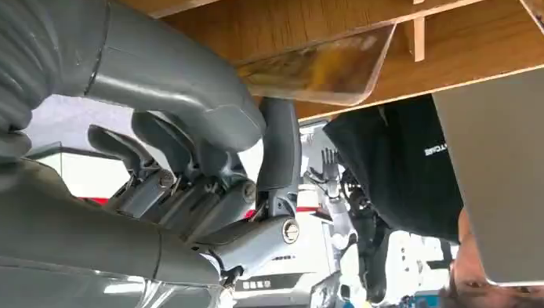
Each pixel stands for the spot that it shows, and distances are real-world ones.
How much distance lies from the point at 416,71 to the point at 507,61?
3.3cm

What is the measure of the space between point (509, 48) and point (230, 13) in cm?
11.2

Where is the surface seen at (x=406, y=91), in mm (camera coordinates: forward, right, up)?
(144, 57, 26)

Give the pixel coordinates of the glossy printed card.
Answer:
(317, 69)

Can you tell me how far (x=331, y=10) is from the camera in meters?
0.127

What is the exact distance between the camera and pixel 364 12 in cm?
12.3

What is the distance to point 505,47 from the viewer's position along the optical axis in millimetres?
136

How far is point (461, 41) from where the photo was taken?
0.142 metres

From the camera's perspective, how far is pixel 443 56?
143mm

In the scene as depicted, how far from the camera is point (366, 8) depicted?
12.3cm

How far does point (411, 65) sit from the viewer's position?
0.146 metres

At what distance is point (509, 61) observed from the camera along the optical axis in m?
0.135

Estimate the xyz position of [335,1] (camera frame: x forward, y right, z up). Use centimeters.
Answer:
(12.7, 2.3, 5.7)
